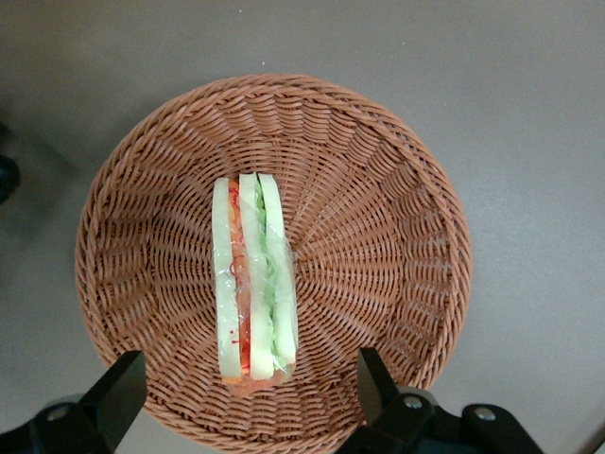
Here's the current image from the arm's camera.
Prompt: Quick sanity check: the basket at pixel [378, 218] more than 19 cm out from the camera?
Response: Yes.

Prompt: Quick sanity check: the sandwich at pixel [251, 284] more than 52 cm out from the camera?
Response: No.

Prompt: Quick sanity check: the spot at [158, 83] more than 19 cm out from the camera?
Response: Yes.

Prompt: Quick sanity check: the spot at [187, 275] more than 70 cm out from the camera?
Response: No.

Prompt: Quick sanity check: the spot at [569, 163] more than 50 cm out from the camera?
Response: No.

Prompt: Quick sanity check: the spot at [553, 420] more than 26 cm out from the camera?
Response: Yes.

